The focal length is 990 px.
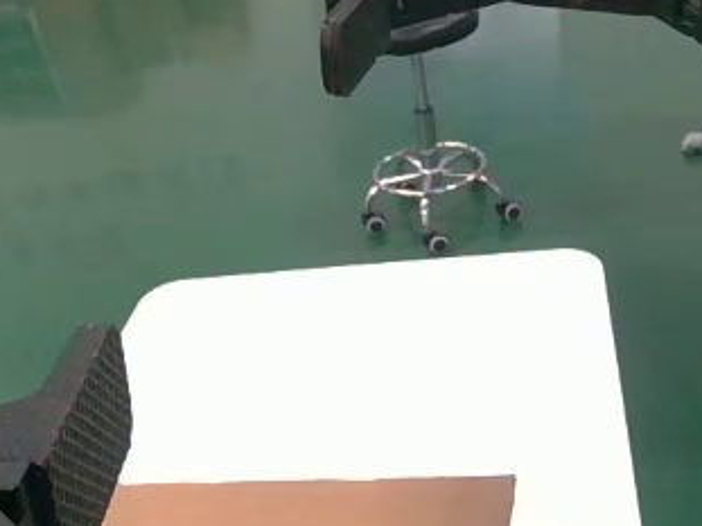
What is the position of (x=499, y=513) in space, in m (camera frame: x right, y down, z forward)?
(0.075, 0.126, 0.489)

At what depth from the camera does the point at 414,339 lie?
0.98 m

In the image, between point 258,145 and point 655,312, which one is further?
point 258,145

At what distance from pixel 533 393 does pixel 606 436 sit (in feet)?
0.27

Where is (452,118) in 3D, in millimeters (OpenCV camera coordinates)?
(271, -381, 2610)

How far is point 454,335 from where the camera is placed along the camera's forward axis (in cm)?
98.2

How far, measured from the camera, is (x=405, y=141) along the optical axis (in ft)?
8.46

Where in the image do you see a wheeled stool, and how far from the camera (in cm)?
(439, 172), 226.3 cm

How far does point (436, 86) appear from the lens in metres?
2.79

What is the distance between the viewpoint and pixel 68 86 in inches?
121.67

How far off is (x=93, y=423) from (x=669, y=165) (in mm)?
2292

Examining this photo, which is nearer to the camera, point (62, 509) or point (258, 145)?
point (62, 509)

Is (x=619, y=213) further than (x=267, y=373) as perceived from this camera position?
Yes

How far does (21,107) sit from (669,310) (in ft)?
6.76

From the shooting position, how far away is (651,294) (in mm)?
1875

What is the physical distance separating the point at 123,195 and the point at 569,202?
1097mm

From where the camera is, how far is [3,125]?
9.492 feet

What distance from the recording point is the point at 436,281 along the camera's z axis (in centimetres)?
106.8
